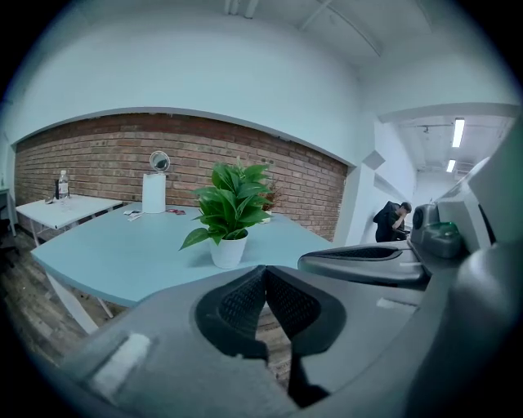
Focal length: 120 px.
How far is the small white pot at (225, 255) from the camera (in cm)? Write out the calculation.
True span ≈ 8.0 cm
Opposite edges: (211, 254), (243, 251)
Apparent span = sqrt((243 - 211)^2 + (254 - 251)^2) = 32 px
Depth = focal length * true span / apparent span = 120 * 8.0 / 32 = 30.0 cm
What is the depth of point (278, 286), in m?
0.09
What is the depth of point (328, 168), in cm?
121.1
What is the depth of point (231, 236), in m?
0.28
